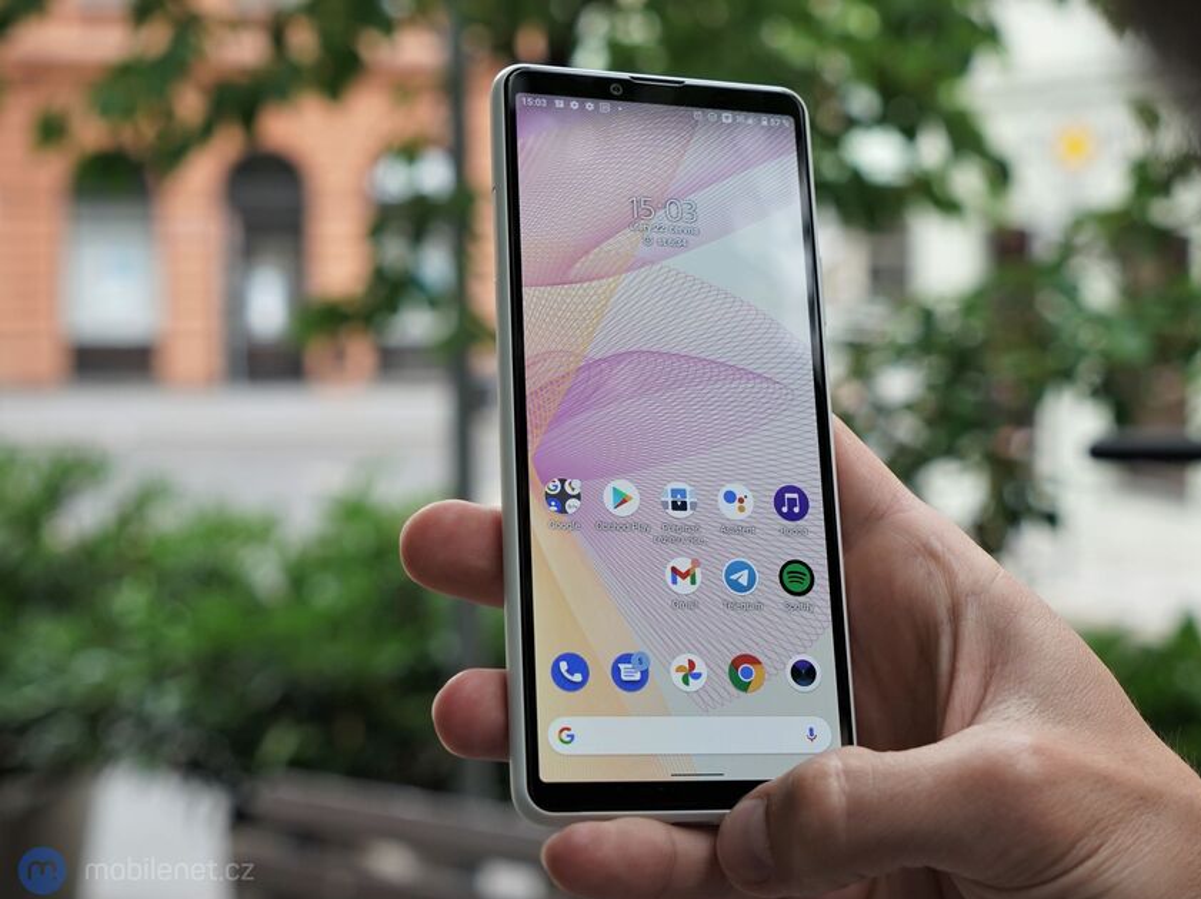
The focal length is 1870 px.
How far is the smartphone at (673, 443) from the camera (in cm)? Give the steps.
Opposite edges: (663, 75), (682, 820)
True size across the view ≈ 14.8 cm
Apparent size = √((682 - 663)² + (820 - 75)²) = 745 px
Distance from the camera = focal length · true size / apparent size = 1870 · 14.8 / 745 = 37.1 cm
